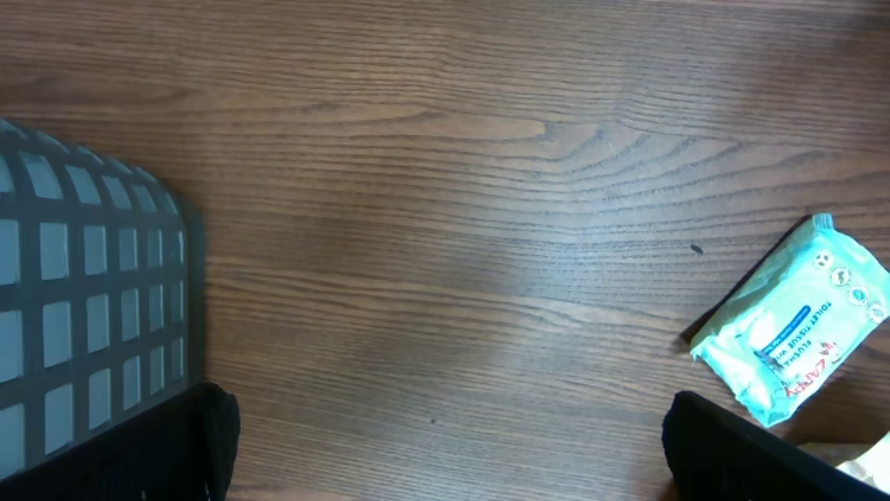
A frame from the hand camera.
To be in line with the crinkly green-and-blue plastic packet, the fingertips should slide 21.2cm to the right.
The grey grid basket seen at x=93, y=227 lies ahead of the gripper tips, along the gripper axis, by 12.4cm.
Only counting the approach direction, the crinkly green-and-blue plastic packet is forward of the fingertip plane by 15.8cm.
